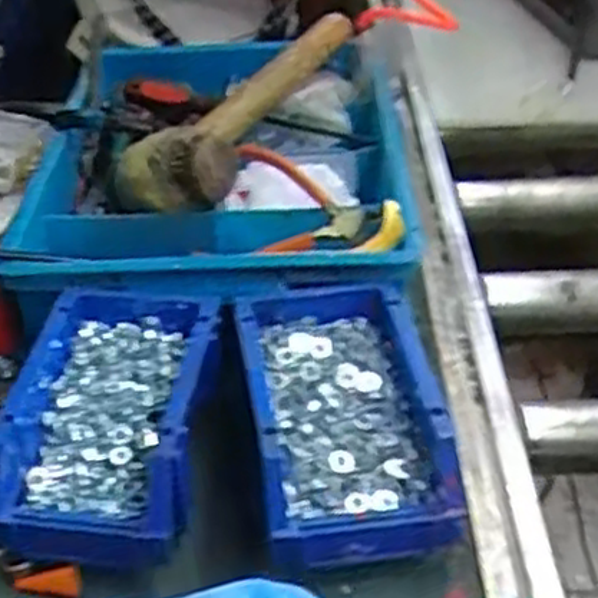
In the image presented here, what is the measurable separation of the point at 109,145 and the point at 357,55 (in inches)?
9.95

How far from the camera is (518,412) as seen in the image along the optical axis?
0.66m

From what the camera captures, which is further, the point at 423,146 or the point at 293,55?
the point at 423,146

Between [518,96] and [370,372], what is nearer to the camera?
[370,372]

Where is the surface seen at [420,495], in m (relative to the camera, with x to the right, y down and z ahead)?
(0.064, 0.104, 0.505)

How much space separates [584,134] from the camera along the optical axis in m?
1.03

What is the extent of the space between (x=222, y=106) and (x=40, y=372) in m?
0.30

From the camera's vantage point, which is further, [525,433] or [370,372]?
[525,433]

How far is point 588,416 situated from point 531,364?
0.64 m

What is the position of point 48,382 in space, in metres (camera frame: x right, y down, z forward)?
(-0.151, 0.050, 0.554)

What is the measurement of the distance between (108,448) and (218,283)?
12.9 centimetres

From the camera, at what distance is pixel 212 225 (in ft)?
2.25

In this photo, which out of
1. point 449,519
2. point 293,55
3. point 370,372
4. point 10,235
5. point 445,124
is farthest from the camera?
point 445,124

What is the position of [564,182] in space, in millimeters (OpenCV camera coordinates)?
(247, -109, 885)

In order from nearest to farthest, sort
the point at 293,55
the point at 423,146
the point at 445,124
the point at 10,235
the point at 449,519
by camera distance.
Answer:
the point at 449,519, the point at 10,235, the point at 293,55, the point at 423,146, the point at 445,124

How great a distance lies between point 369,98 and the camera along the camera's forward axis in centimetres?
84.3

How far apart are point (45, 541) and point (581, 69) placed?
785mm

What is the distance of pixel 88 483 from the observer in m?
0.52

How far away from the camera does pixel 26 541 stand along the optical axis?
0.50 metres

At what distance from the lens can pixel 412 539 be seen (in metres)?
0.50

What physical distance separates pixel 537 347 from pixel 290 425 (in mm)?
794

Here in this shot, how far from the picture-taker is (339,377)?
557mm

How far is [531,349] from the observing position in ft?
4.16
